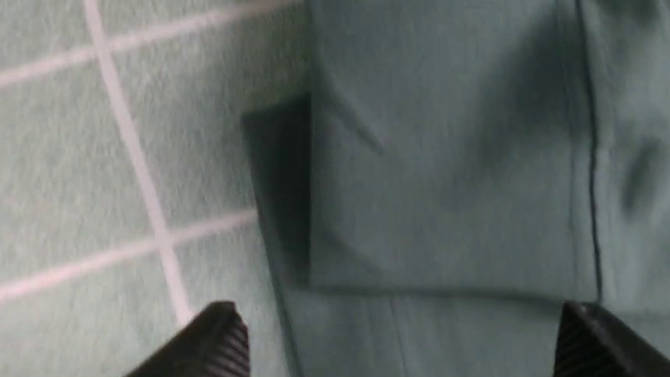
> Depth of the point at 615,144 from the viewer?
13.4 centimetres.
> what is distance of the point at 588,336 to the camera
10.0 centimetres.
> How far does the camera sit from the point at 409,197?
13.9 centimetres.
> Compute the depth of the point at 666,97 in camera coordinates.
13.3 centimetres.
